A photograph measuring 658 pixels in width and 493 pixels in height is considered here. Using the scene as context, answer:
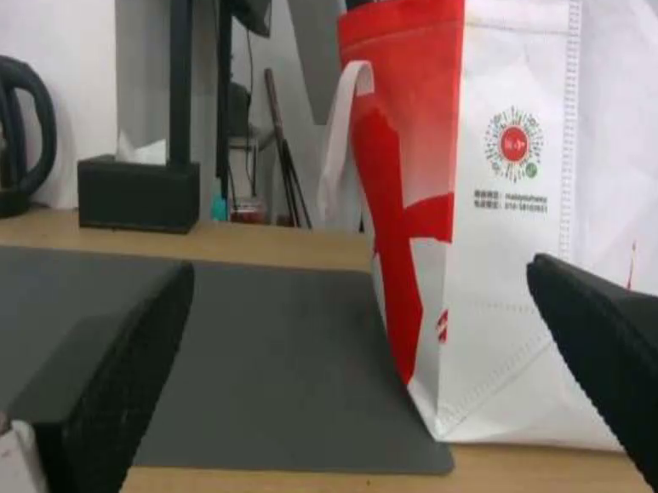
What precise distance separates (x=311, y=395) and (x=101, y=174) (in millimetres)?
582

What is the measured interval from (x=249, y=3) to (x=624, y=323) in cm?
118.2

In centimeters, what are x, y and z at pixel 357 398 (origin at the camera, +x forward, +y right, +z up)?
(40.1, 2.8, -10.9)

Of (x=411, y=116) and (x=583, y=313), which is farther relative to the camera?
(x=411, y=116)

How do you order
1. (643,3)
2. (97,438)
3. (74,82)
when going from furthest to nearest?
(74,82) → (643,3) → (97,438)

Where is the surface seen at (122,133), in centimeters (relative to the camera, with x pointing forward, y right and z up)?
(81.6, -40.9, 16.8)

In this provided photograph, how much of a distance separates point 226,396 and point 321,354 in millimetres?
118

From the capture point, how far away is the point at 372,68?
0.375 m

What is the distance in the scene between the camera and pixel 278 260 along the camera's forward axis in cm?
71.9

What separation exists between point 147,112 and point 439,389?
89.4 centimetres

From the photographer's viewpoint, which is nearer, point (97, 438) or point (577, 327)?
point (97, 438)

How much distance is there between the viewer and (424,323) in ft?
1.178

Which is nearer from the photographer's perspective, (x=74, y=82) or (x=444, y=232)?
(x=444, y=232)

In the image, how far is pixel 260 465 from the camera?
0.317 m

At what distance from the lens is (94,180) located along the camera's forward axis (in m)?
0.763

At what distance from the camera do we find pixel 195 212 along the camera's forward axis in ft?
2.833

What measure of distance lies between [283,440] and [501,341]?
0.188 meters

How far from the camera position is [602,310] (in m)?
0.091

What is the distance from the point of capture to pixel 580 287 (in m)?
0.098

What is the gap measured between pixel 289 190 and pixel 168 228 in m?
2.170

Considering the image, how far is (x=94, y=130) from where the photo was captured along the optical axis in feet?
2.837

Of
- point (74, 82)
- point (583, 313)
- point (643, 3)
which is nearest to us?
point (583, 313)

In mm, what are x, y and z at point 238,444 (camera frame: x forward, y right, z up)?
(333, -71, -118)
